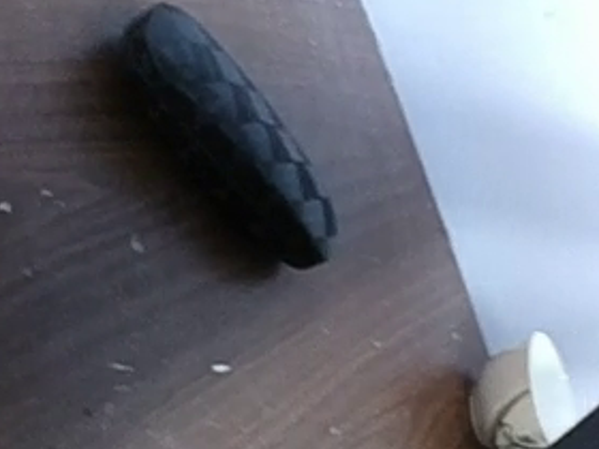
How far would I have to move to get from the spot at (328, 300) to the spot at (433, 9) in a straight line?
A) 37.9cm B) 25.8cm
A)
How far would I have to move to get from the spot at (232, 9) to the spot at (332, 58) in a straight line?
A) 8.7cm B) 5.8cm C) 19.4cm D) 13.0cm
D)
How far would I have to move to get from the spot at (133, 447) to the spot at (221, 35) in a straight line?
A) 2.7cm B) 11.9cm C) 5.7cm D) 25.0cm
D)
What's the camera depth reading for the spot at (328, 300)?
A) 42.3cm B) 80.6cm
A)
i need the depth for the spot at (433, 9)
A) 34.3cm B) 48.2cm C) 67.9cm
C)
Which would the camera see as farther away: the spot at (221, 35) or the spot at (332, 58)?
A) the spot at (332, 58) B) the spot at (221, 35)
A)
I'd like the distance from the camera to the spot at (281, 364).
A) 21.4cm B) 12.8cm C) 36.0cm
C)
Seen from the camera, which is farther off, the spot at (232, 9) or the spot at (133, 447)?
A) the spot at (232, 9) B) the spot at (133, 447)
A)
